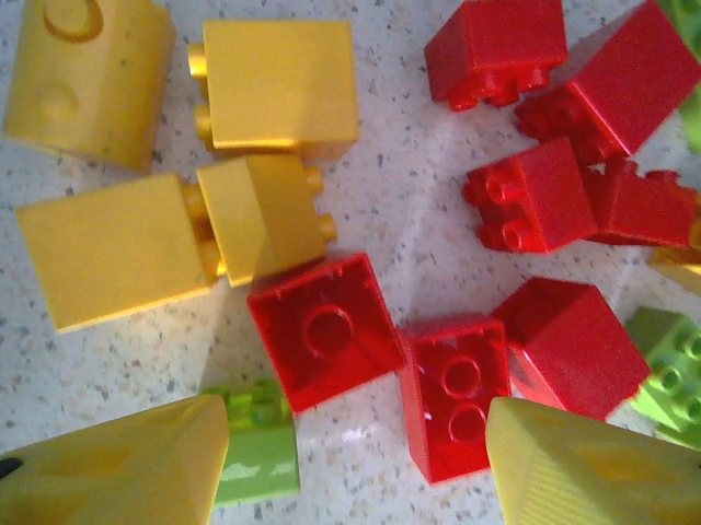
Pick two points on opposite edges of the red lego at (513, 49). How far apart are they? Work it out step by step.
Actual size ≈ 4.4 cm
Endpoints: (426, 60), (565, 44)
Size in the image = sqrt((565 - 426)^2 + (60 - 44)^2) = 140 px
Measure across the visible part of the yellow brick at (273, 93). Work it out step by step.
Actual size ≈ 3.3 cm
Endpoints: (273, 151), (275, 20)
Size in the image = sqrt((275 - 273)^2 + (151 - 20)^2) = 131 px
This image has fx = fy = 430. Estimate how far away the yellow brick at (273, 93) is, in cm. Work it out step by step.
Distance = focal length * actual size / size in the image = 430 * 3.3 / 131 = 10.8 cm
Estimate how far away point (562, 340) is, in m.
0.130
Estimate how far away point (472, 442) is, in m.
0.137
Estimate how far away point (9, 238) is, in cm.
12.8
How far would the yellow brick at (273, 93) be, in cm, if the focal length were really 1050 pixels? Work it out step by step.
Distance = focal length * actual size / size in the image = 1050 * 3.3 / 131 = 26.5 cm
